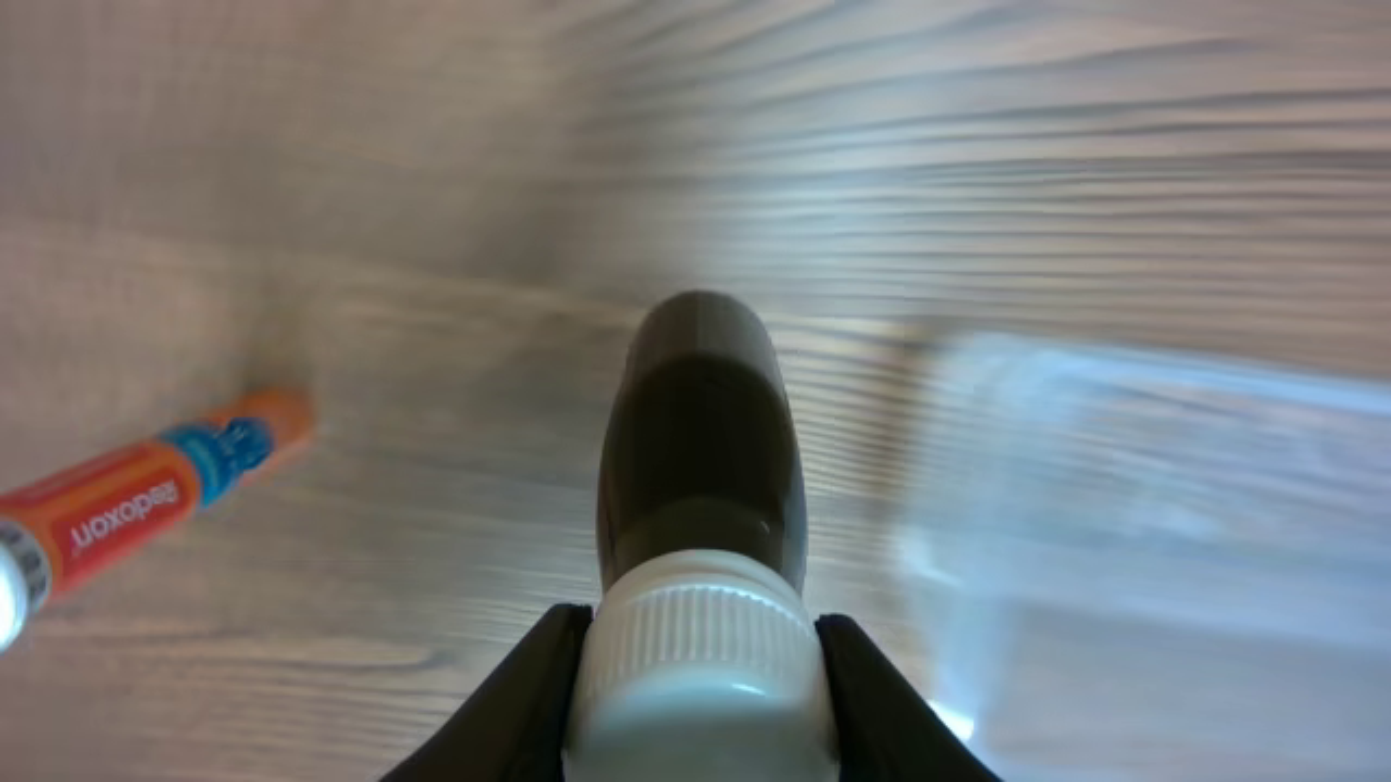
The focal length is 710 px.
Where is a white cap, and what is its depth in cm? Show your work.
Position in the image: (703, 698)
Edges: (581, 665), (822, 665)
Size in pixels = 822 - 581 = 241 px
Real size: about 2.6 cm
Depth = focal length * real size / size in pixels = 710 * 2.6 / 241 = 7.7 cm
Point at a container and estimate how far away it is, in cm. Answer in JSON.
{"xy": [1146, 531], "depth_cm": 28.9}
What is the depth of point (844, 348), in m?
0.267
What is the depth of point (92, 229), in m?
0.252
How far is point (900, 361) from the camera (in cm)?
26.9
